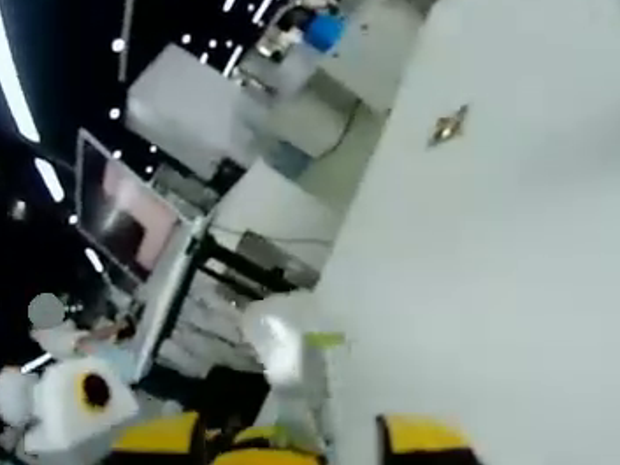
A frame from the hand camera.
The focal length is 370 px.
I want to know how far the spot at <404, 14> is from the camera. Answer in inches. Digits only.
88.4
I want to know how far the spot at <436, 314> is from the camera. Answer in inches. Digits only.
11.4
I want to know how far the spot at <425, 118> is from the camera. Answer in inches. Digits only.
20.7
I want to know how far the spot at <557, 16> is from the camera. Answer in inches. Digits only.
13.2
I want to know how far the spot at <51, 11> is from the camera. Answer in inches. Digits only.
81.2
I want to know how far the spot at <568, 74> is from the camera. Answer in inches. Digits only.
11.1
